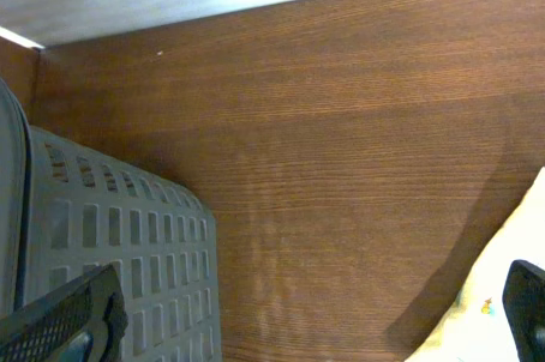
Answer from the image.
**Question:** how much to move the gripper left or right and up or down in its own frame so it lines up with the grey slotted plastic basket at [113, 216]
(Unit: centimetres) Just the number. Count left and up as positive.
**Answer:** [15, -10]

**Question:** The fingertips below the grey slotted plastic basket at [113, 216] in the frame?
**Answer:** yes

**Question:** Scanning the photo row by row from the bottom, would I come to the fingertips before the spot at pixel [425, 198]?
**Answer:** yes

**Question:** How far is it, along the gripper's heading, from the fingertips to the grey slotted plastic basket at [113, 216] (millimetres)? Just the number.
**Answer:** 159

